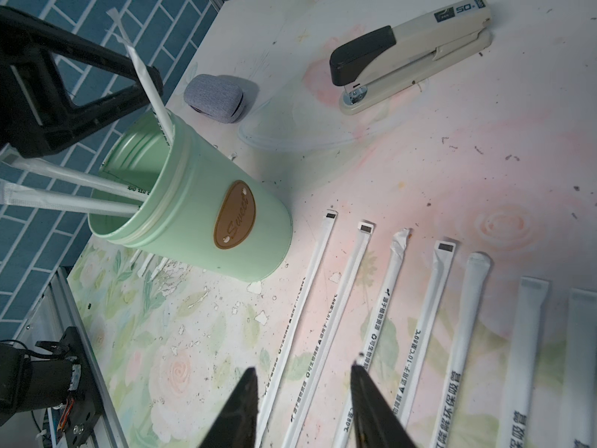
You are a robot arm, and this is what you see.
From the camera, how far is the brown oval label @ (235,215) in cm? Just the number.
22
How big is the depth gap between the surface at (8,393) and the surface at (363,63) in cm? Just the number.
5
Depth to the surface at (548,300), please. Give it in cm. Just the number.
17
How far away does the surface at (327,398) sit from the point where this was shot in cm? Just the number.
22
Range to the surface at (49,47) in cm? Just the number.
14
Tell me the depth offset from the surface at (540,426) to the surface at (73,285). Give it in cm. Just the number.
38
